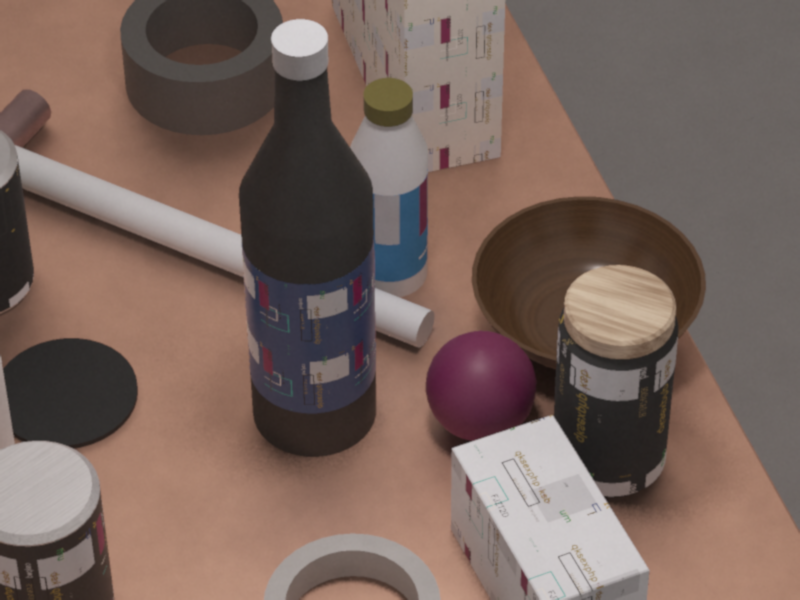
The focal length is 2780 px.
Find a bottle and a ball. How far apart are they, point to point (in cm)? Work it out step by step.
Bottle: at (308, 263), depth ≈ 155.6 cm
Ball: at (480, 385), depth ≈ 163.7 cm
Difference in the image plane ≈ 12.1 cm
Depth difference = 163.7 − 155.6 = 8.1 cm
Total distance = √(difference in the image plane² + depth difference²) = √(12.1² + 8.1²) = 14.6 cm
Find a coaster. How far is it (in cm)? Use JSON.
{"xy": [69, 392], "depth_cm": 170.8}
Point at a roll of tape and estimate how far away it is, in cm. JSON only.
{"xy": [199, 87], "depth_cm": 184.2}
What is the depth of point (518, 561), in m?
1.527
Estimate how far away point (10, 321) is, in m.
1.755
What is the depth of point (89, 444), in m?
1.684
